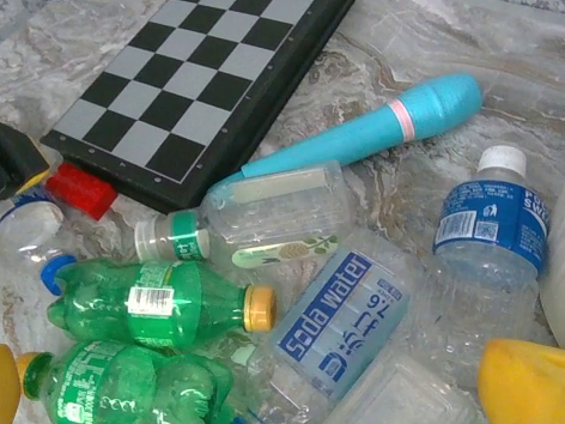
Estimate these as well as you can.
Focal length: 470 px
> Suppose the green bottle at <156, 304> gets nudged to the right in the picture; would it end up more centred? Format: JSON
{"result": "yes"}
> Which way should a wrist camera swing, left or right, to re-center its view from the green bottle at <156, 304> to the yellow cap at <260, 310>? Format: JSON
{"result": "right"}
